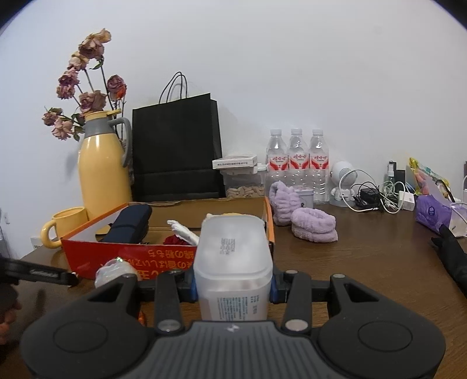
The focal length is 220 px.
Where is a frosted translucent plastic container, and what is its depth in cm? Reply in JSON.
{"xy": [232, 266], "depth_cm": 9.7}
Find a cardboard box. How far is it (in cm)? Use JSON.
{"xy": [86, 254], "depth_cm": 26.2}
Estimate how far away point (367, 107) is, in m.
0.558
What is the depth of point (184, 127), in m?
0.538
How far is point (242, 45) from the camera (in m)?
0.547
